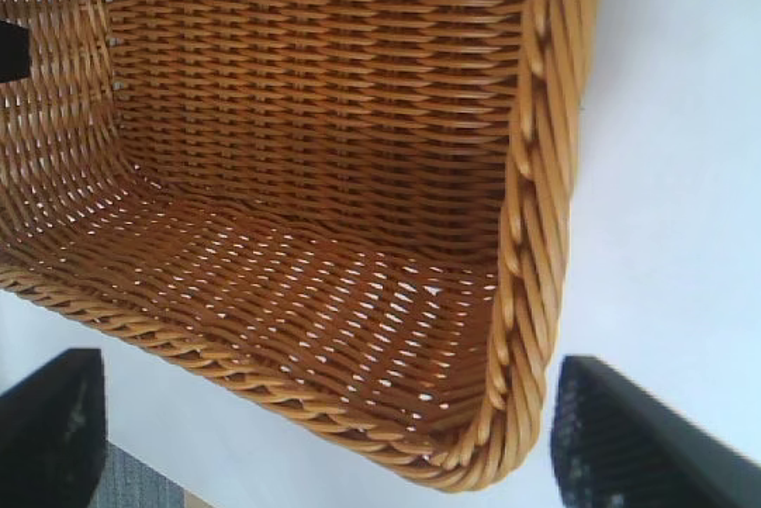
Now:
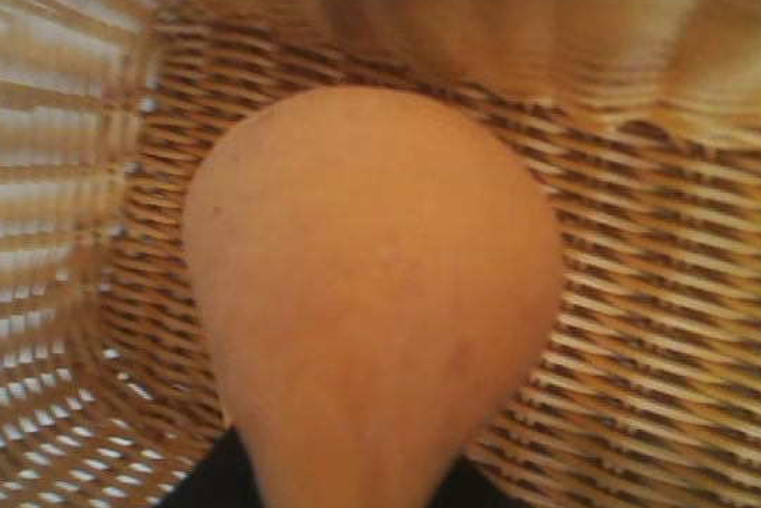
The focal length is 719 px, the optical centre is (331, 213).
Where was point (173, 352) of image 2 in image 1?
[163, 154]
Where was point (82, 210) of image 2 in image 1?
[88, 76]
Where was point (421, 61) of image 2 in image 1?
out of view
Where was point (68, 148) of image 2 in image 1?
[66, 37]
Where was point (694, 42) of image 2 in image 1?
out of view
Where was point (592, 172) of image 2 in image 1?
out of view
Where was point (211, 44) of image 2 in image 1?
out of view
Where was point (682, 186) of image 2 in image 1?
out of view
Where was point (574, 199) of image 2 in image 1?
out of view
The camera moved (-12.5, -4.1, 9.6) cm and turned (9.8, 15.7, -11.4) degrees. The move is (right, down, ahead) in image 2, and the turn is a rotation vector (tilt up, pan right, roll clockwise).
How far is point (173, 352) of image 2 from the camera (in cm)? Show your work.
In image 1: (163, 154)
Lens distortion: small
With the camera's turn undone = (163, 154) rotated by (-9.8, -15.7, 11.4) degrees = (-58, 221)
Parallax in x = -58 - 173 = -231 px
Pixels from centre = -58 - 331 = -389 px
Depth = (focal length * move right - pixels from centre * move ahead) / parallax = (719 * (-12.5) - (-389) * 9.6) / (-231) = (-8987.5 - (-3734.4)) / (-231) = -5253.1 / (-231) = 22.7 cm
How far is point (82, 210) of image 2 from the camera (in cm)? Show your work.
In image 1: (88, 76)
Lens distortion: small
With the camera's turn undone = (88, 76) rotated by (-9.8, -15.7, 11.4) degrees = (-124, 119)
Parallax in x = -124 - 82 = -206 px
Pixels from centre = -124 - 331 = -455 px
Depth = (focal length * move right - pixels from centre * move ahead) / parallax = (719 * (-12.5) - (-455) * 9.6) / (-206) = (-8987.5 - (-4368)) / (-206) = -4619.5 / (-206) = 22.4 cm
